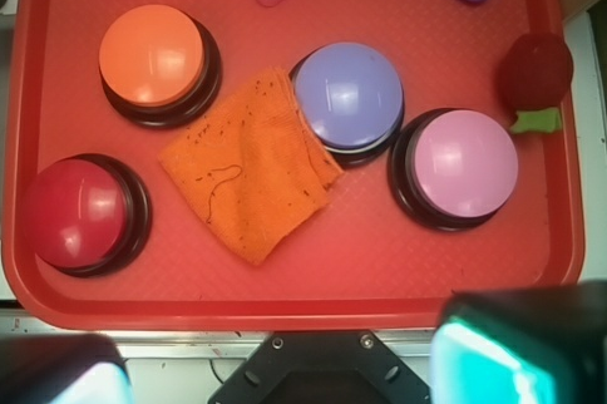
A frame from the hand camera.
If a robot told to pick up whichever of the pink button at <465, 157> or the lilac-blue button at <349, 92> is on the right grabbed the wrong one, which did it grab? The lilac-blue button.
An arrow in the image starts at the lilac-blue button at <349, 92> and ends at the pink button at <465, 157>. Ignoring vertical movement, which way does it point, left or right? Right.
